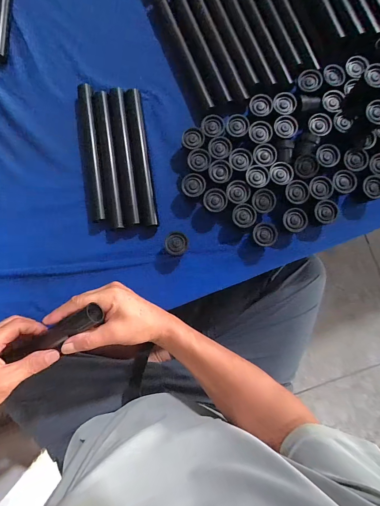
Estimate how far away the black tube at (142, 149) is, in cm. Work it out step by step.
Endpoints: (131, 89), (150, 226)
Actual size ≈ 21.9 cm
Size in pixels = sqrt((150 - 131)^2 + (226 - 89)^2) = 138 px
Focal length ≈ 270 px
Distance = focal length * actual size / size in pixels = 270 * 21.9 / 138 = 42.8 cm
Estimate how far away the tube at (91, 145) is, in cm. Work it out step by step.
Endpoints: (83, 83), (97, 223)
Actual size ≈ 21.9 cm
Size in pixels = sqrt((97 - 83)^2 + (223 - 83)^2) = 141 px
Distance = focal length * actual size / size in pixels = 270 * 21.9 / 141 = 41.9 cm
